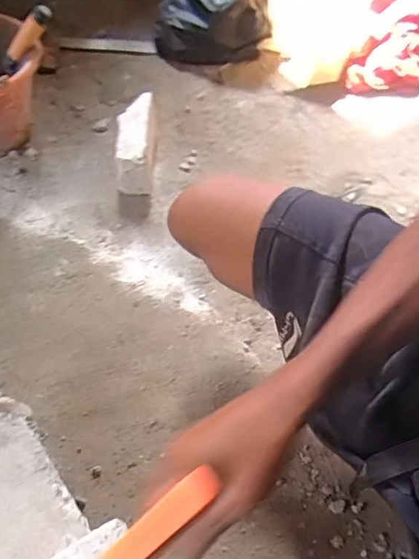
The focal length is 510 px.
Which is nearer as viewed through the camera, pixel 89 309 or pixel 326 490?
pixel 326 490

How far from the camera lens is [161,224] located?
36.19 inches

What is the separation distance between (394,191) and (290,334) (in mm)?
544

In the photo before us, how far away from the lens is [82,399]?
2.276 feet

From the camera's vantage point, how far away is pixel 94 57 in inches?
47.59

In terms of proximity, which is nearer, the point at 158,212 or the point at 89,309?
the point at 89,309

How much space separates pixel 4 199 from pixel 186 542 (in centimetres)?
76.0

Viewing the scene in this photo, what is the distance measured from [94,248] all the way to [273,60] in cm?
63.7

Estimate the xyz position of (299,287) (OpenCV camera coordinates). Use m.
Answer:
(0.090, 0.012, 0.556)

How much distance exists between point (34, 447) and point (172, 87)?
33.38 inches

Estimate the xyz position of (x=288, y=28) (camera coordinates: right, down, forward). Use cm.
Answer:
(15.4, -52.5, 121.5)

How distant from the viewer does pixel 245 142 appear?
42.10 inches

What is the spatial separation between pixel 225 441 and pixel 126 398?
39.2 cm

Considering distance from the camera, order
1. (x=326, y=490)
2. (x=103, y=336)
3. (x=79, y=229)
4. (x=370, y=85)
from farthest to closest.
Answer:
(x=370, y=85) > (x=79, y=229) > (x=103, y=336) > (x=326, y=490)

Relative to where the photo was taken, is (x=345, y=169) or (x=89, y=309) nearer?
(x=89, y=309)

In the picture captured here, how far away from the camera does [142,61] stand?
1.213 metres

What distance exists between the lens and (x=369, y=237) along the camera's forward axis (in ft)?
1.745

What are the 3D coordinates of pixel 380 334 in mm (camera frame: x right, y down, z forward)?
(116, 41, 375)

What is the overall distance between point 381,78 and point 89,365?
2.822 feet

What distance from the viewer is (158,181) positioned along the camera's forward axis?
982mm

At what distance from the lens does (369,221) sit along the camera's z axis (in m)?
0.550

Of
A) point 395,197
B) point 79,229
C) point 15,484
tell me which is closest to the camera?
point 15,484

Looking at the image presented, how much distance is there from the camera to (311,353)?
1.211ft
